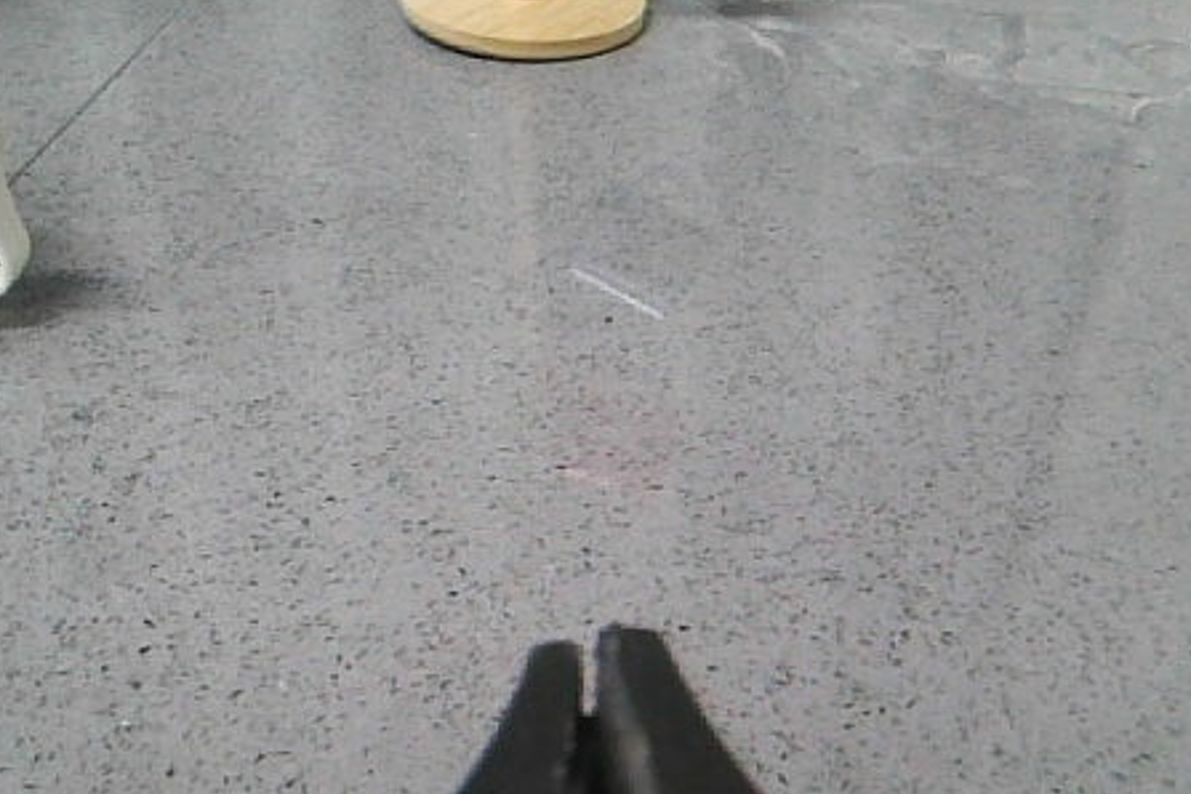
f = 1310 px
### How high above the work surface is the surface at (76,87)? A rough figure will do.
Its height is 0 centimeters.

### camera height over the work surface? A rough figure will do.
It's 24 centimeters up.

